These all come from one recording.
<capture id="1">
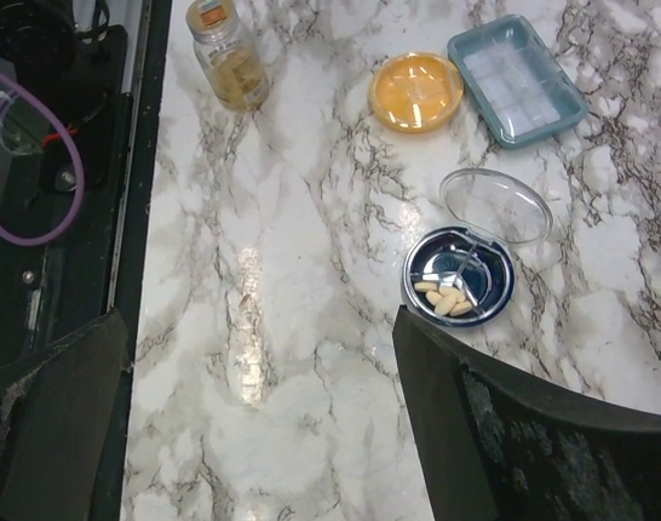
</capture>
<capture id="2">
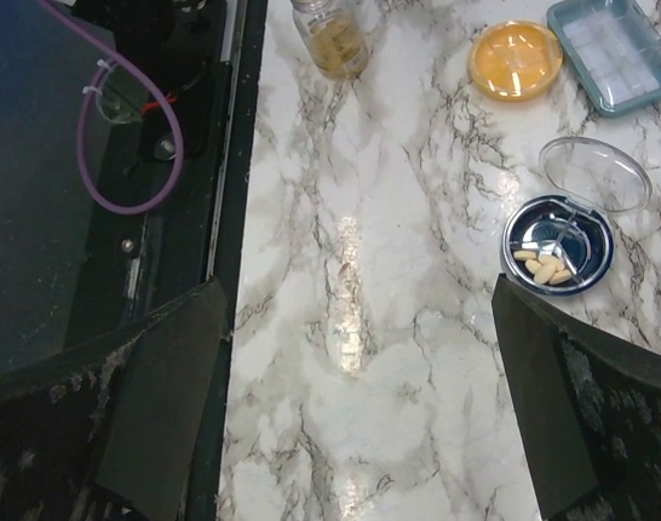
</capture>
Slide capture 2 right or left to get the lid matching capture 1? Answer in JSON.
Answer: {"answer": "left"}
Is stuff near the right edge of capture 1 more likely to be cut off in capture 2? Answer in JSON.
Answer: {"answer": "yes"}
